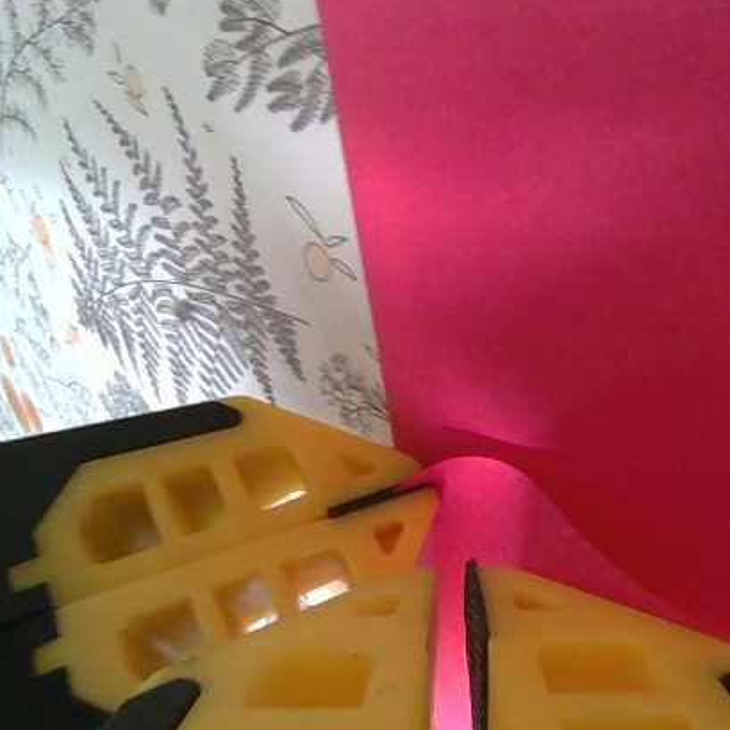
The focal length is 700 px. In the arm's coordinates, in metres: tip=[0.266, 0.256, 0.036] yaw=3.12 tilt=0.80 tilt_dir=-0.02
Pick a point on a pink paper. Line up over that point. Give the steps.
Pink paper: at (682, 154)
Where the gripper would land: (561, 515)
Gap right in the image ≈ 0.012 m
Gap up in the image ≈ 0.057 m
Image right, in the arm's axes = (cos(yaw), sin(yaw)) = (cos(3.12), sin(3.12)) = (-1.000, 0.022)
Image up, in the arm's axes = (-sin(yaw), cos(yaw)) = (-0.022, -1.000)
Move = gap right · image right + gap up · image up = 0.012 · (-1.000, 0.022) + 0.057 · (-0.022, -1.000) = (-0.013, -0.057) m
New position = tip + move = (0.266, 0.256) + (-0.013, -0.057) = (0.253, 0.199) m
Distance to move = √((-0.013)² + (-0.057)²) = 0.058 m
Lined up to begin with (within 0.02 m)? 0.058 ≥ 0.02, so no
